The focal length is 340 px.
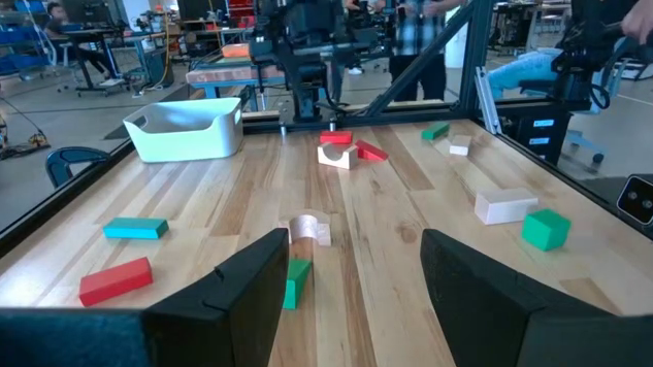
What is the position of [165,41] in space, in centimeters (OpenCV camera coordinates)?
(-194.0, -171.1, 404.2)

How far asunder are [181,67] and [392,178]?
15.585ft

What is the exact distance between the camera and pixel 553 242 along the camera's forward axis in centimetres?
34.4

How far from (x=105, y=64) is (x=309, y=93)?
4838mm

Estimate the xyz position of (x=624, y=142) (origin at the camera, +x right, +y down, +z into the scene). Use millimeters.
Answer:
(2106, -288, 2311)

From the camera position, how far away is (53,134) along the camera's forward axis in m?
3.40

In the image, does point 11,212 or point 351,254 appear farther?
point 11,212

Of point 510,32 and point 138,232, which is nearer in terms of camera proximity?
point 138,232

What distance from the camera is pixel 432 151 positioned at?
601mm

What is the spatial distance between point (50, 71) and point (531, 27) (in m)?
6.26

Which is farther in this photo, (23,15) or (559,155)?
(23,15)

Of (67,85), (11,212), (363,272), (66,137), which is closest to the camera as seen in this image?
(363,272)

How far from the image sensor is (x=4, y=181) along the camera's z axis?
2.77m

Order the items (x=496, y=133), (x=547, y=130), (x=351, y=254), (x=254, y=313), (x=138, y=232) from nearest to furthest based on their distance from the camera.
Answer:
(x=254, y=313) → (x=351, y=254) → (x=138, y=232) → (x=496, y=133) → (x=547, y=130)

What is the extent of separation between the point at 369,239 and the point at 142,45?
4743mm

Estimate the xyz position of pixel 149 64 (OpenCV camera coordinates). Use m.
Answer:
(-2.252, -1.513, 4.255)

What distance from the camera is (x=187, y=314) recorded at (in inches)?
2.19

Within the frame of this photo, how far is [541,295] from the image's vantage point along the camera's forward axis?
6.5cm

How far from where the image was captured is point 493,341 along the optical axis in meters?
0.07

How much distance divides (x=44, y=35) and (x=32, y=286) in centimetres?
509.3

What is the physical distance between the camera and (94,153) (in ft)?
1.97

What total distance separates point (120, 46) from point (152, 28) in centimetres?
58.4

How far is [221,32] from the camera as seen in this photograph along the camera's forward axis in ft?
13.10
